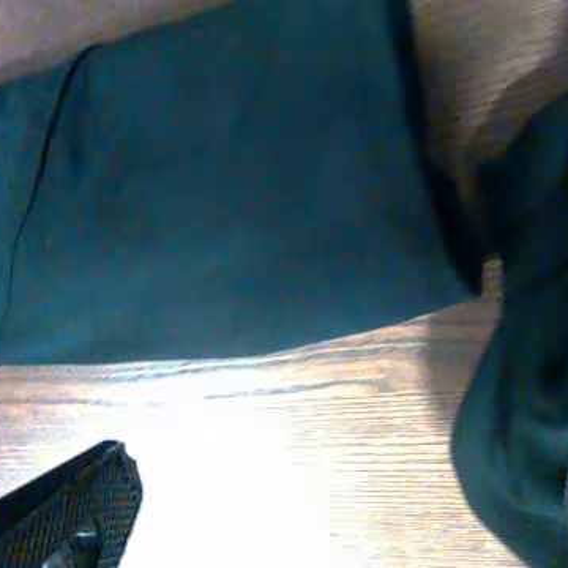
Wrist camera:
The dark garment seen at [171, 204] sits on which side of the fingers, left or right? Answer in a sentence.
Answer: Aligning the TCP with the dark garment seen at [171, 204] requires a shift to the left.
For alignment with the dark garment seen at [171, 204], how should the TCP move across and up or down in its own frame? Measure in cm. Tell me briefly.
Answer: Go 5.4 centimeters left and 2.9 centimeters up.
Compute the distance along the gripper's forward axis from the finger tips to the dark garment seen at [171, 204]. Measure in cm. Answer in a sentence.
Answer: Along the gripper's pointing direction, the dark garment seen at [171, 204] lies ahead of the fingertips by 7.7 centimeters.
